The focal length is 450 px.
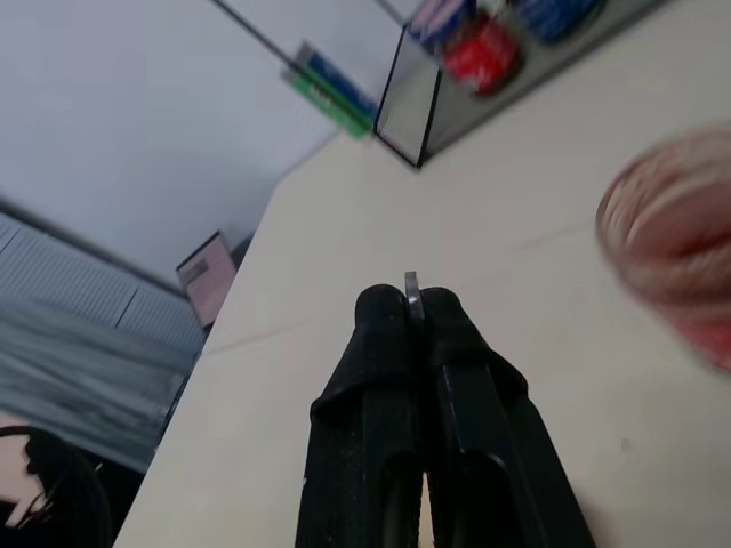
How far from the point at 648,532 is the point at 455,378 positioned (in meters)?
0.159

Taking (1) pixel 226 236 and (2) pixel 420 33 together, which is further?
(1) pixel 226 236

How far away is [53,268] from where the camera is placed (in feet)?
4.096

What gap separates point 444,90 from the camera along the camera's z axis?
498 millimetres

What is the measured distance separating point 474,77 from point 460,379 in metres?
0.397

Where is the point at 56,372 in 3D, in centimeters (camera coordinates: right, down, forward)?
(-83.0, 26.9, 120.9)

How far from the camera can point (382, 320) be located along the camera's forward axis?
81 mm

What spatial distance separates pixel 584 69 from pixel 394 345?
1.147 feet

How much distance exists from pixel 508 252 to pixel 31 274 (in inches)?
53.65

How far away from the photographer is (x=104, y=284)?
1.310 m

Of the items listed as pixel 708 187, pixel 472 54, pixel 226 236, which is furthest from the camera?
pixel 226 236

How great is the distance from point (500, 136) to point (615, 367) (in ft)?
0.759

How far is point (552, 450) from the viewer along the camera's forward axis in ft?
0.198

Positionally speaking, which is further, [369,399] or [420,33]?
[420,33]

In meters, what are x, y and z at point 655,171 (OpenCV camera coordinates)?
(0.097, -0.034, 0.147)

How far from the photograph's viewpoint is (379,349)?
0.234 ft

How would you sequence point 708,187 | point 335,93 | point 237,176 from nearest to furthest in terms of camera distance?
point 708,187 → point 335,93 → point 237,176

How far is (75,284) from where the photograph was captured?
127.2 cm

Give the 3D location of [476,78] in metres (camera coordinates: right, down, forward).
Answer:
(0.103, -0.176, 0.402)

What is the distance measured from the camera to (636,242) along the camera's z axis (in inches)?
5.79

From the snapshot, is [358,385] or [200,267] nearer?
[358,385]

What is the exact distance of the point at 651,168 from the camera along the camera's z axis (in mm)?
149

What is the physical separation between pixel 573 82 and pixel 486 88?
0.288 feet
